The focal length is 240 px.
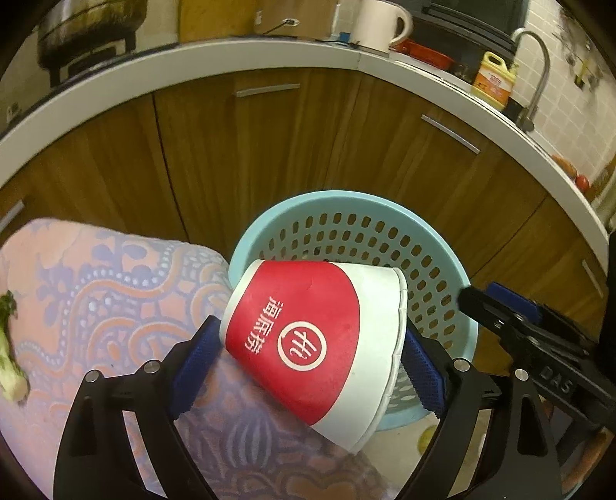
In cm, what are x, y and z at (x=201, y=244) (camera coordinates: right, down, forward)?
(-23.6, -2.3, 49.0)

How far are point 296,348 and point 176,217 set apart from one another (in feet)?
1.311

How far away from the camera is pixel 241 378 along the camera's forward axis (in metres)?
0.106

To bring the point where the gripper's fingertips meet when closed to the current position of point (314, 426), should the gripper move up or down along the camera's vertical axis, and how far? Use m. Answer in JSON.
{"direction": "down", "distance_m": 0.036}

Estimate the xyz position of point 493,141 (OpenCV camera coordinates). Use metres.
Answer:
(0.356, -0.219, 0.309)

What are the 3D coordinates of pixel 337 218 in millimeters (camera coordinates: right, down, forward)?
(40, -50, 315)

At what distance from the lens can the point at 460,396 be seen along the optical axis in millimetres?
52

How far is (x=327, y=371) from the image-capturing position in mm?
83

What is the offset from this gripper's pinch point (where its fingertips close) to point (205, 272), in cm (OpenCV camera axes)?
(-6.8, -2.4, 1.6)

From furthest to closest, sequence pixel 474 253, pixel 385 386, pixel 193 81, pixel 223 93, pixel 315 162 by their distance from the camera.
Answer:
pixel 315 162 → pixel 474 253 → pixel 223 93 → pixel 193 81 → pixel 385 386

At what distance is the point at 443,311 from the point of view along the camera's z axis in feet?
0.845

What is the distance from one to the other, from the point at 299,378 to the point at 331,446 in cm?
5.5

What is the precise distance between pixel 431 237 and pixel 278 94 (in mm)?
360

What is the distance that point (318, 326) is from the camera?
91 millimetres

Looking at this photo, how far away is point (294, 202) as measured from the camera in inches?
10.55

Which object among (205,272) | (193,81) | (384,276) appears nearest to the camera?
(384,276)

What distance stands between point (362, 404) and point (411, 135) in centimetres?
53.4

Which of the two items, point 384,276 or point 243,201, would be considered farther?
point 243,201

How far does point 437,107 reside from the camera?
0.362 metres

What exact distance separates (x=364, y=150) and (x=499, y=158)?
33.9cm

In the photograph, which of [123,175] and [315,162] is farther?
[315,162]

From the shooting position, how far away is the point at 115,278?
0.382ft

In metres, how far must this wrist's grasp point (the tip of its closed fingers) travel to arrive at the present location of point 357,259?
0.250

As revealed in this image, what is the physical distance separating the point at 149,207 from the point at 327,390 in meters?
0.388

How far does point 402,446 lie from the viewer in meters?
0.245

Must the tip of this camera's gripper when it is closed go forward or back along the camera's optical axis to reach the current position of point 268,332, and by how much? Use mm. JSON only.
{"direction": "back", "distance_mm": 44}

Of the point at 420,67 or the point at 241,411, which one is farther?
the point at 420,67
